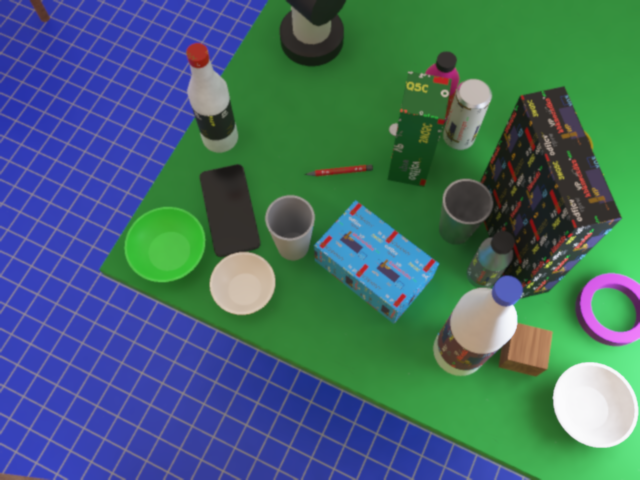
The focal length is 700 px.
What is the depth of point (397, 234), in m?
1.034
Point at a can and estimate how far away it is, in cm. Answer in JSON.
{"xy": [467, 113], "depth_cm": 105.6}
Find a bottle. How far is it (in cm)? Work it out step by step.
Location: (491, 260)
Edges: (478, 250), (505, 268)
Size in the image = √((505 - 478)² + (268 - 250)²) = 32 px
Actual size ≈ 4.4 cm
Depth = focal length · actual size / size in the image = 700 · 4.4 / 32 = 96.3 cm
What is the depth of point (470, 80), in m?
1.054
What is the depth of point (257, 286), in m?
1.072
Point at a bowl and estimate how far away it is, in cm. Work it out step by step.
Location: (242, 283)
Edges: (214, 269), (270, 297)
Size in the image = √((270 - 214)² + (297 - 269)²) = 63 px
Actual size ≈ 9.6 cm
Depth = focal length · actual size / size in the image = 700 · 9.6 / 63 = 106.7 cm
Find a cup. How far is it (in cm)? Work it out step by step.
Location: (464, 207)
Edges: (440, 232), (482, 184)
Size in the image = √((482 - 440)² + (232 - 184)²) = 64 px
Actual size ≈ 10.1 cm
Depth = focal length · actual size / size in the image = 700 · 10.1 / 64 = 110.5 cm
